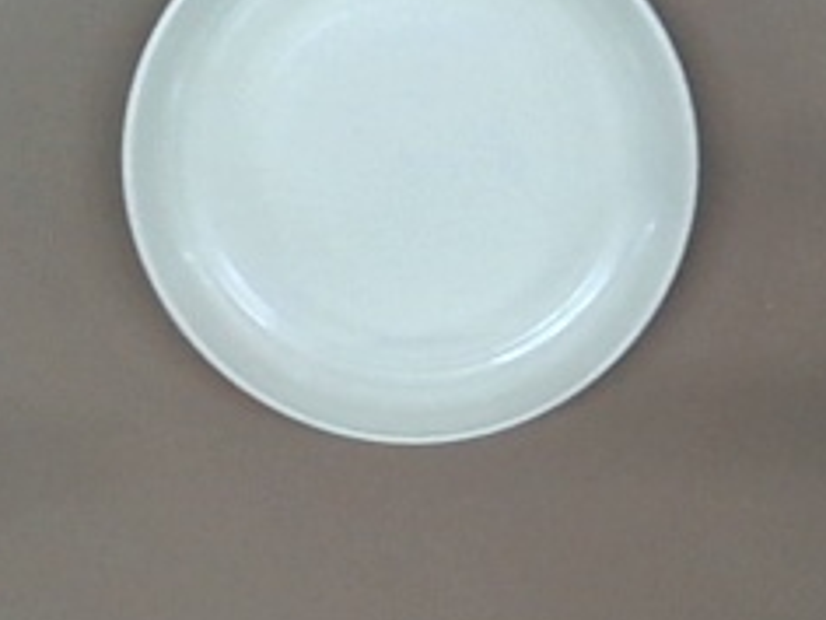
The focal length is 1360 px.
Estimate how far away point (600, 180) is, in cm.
48.6
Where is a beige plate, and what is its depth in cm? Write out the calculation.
Pixel: (411, 159)
Edges: (124, 161), (698, 161)
Size in pixels = 698 - 124 = 574 px
True size: about 19.8 cm
Distance from the camera = focal length * true size / size in pixels = 1360 * 19.8 / 574 = 46.9 cm
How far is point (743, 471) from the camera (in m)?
0.53
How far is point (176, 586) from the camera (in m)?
0.55
